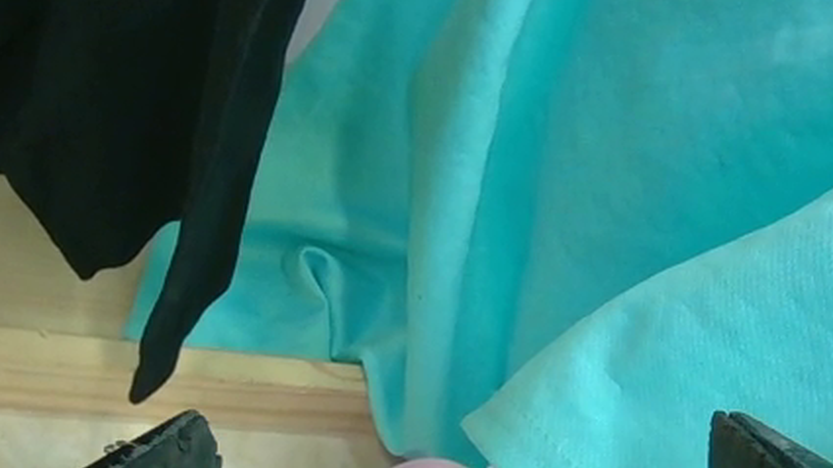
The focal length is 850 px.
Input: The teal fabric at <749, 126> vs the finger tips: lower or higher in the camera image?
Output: Higher.
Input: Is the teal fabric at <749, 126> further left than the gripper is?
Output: No.
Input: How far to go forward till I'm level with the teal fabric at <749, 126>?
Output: 12.2 centimetres.
